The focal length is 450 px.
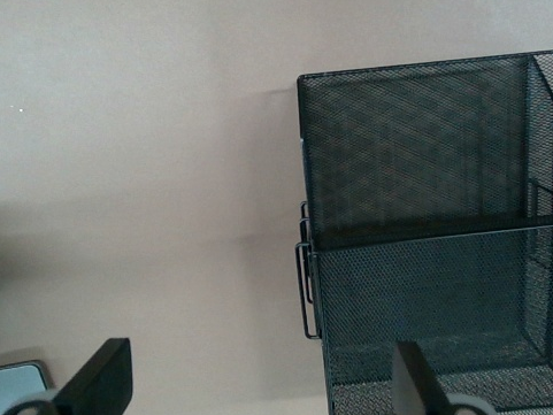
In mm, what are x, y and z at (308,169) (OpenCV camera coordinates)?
(29, -34, 398)

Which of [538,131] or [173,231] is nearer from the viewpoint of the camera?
[538,131]

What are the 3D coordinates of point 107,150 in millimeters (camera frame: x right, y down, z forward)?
(-183, -63, 488)

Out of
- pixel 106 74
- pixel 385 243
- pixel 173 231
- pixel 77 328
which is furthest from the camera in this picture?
pixel 77 328

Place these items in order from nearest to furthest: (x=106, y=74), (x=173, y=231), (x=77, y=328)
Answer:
(x=106, y=74)
(x=173, y=231)
(x=77, y=328)

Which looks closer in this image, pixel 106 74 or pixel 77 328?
pixel 106 74

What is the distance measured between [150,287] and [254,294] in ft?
0.401

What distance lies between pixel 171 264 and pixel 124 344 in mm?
378

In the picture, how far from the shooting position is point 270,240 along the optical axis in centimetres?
50.8

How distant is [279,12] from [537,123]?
0.286 m

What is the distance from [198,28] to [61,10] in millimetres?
140

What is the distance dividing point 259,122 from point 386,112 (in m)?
0.136

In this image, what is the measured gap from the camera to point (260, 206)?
498 millimetres

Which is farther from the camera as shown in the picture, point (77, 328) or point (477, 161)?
point (77, 328)

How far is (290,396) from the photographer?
22.06 inches

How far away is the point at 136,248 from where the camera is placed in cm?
51.6

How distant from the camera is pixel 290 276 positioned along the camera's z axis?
1.701ft

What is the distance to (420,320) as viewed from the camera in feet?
1.678

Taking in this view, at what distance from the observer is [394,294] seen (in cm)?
50.6

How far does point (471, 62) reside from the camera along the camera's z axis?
44.6cm

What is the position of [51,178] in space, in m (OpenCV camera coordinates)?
(-0.248, -0.032, 0.499)

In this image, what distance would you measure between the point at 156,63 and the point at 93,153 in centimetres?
12.0

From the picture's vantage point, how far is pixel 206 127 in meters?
0.477
